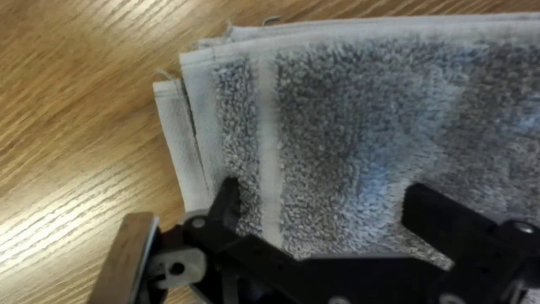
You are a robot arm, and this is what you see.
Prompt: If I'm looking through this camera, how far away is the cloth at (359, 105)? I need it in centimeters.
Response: Approximately 14.0 centimeters.

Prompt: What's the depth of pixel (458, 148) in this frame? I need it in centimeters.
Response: 14.5 centimeters or so.

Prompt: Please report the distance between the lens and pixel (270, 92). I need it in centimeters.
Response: 14.0 centimeters, roughly.

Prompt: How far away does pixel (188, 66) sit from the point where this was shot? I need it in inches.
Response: About 5.5 inches from the camera.

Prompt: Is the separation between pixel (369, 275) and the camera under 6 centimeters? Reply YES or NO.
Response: NO.

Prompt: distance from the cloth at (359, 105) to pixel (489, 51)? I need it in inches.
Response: My estimate is 2.2 inches.

